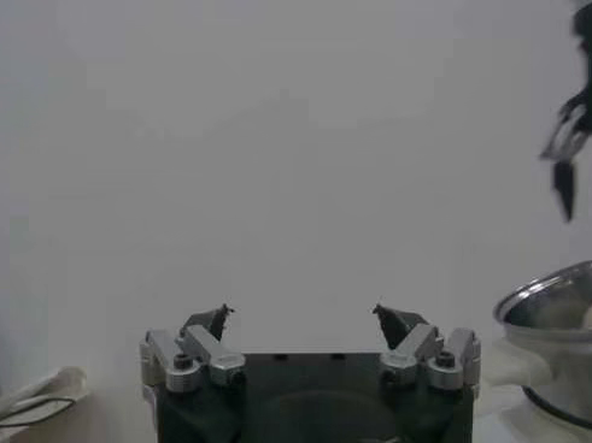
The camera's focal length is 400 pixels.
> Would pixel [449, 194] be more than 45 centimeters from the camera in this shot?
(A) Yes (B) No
A
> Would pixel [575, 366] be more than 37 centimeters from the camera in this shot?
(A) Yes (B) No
B
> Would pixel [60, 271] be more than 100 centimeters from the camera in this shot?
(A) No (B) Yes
A
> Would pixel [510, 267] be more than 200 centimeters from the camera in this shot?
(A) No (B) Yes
A
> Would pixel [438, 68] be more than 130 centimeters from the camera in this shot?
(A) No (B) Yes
A
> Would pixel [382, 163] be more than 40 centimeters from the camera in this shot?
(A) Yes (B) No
A
